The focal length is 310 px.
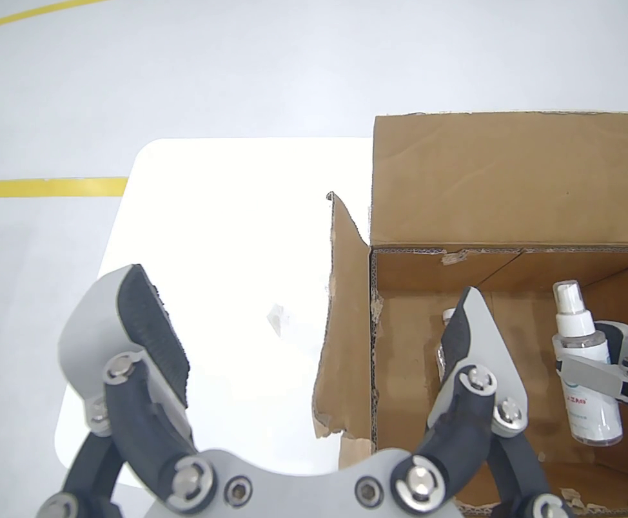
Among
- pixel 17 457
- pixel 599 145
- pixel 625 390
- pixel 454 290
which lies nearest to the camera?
pixel 625 390

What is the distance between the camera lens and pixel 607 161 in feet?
0.86

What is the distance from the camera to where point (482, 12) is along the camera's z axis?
149.9cm

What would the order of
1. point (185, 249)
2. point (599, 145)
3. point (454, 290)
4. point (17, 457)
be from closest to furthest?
point (599, 145) < point (454, 290) < point (185, 249) < point (17, 457)

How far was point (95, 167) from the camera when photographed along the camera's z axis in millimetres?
1389

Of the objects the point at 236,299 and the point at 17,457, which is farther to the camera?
the point at 17,457

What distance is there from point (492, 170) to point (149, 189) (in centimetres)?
55.6

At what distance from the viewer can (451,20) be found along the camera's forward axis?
1.50 meters

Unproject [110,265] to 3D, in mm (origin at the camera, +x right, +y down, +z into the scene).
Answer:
(-357, 11, 525)

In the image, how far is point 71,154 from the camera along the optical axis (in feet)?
4.71

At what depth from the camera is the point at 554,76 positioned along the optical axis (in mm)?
1322

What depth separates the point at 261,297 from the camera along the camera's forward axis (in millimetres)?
480

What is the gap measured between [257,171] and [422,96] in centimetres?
111.1

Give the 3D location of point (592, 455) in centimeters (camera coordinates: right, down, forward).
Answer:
(35.6, 24.9, 35.7)

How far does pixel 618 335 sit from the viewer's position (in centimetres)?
25.8

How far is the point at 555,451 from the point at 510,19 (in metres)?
1.90

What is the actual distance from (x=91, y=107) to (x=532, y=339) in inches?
79.54

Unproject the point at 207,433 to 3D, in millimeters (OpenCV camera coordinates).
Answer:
(-151, 248, 418)

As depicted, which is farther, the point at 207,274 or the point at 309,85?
the point at 309,85

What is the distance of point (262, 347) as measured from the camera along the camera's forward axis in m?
0.45

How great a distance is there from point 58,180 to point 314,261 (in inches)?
60.62

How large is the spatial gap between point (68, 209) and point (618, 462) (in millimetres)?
1824

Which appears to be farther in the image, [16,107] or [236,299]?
[16,107]
